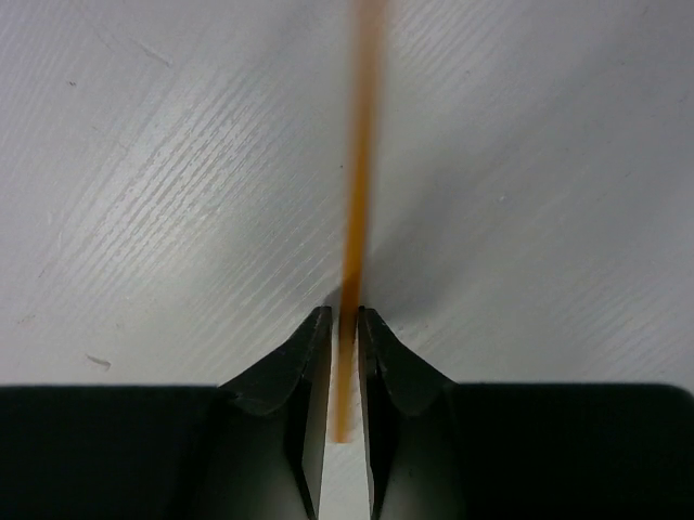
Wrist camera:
### Depth estimate for the surface at <673, 267>, please. Roughly is fine. Tell me briefly.
Around 0.14 meters.

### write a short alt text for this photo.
thin orange stick between black gripper fingers

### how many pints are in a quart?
there are 2 pints in a quart.

### Checking: how far is the thin orange utensil at <360, 163> from my camera right now? Roughly is fine. Tell me briefly.
0.13 meters from the camera.

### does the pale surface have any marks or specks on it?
yes, there are a few small specks and scratches on it.

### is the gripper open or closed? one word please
closed

### How far away does the surface at <156, 321> sit from the point where this was shot? Roughly is fine. Tell me briefly.
0.15 meters, roughly.

